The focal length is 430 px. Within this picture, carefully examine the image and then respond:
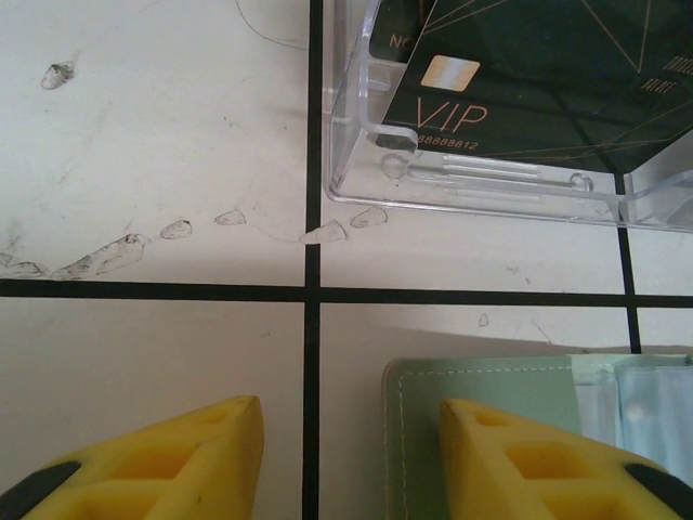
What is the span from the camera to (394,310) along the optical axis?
0.369 ft

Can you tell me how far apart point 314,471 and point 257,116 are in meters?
0.09

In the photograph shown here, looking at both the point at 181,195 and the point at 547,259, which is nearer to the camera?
the point at 181,195

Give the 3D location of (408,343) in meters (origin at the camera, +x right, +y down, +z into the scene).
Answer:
(0.017, 0.021, 0.112)

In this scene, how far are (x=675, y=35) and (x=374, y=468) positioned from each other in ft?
0.38

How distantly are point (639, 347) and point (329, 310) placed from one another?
3.82 inches

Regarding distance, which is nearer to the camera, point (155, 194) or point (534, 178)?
point (155, 194)

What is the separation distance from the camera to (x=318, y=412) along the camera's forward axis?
0.340 feet

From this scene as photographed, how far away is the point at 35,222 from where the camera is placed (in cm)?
9.6

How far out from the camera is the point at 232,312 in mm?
103

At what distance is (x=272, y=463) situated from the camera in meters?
0.10

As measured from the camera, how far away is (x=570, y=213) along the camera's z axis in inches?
5.17

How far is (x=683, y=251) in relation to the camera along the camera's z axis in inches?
5.52

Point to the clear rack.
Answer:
(487,187)

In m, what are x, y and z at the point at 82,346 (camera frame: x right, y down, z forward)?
(-0.058, 0.018, 0.094)

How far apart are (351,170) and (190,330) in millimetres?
58

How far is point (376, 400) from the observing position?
0.11 m

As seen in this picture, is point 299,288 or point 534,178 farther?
point 534,178
